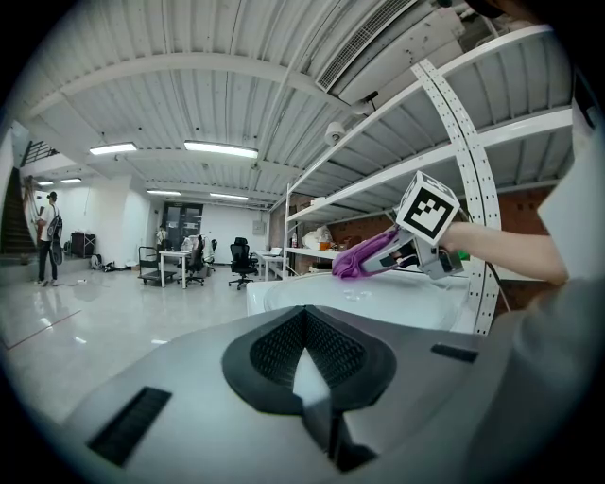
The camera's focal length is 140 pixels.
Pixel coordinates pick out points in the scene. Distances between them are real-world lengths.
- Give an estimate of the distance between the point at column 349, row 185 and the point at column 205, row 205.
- About 5.64m.
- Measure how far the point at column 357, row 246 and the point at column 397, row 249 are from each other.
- About 0.09m.
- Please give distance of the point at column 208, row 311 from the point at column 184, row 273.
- About 1.25m.
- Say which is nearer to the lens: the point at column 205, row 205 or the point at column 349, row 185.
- The point at column 349, row 185.
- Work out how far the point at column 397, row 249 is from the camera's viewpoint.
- About 0.20m.
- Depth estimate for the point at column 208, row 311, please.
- About 1.85m.
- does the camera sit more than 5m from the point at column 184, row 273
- No.
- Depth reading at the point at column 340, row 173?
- About 1.45m.
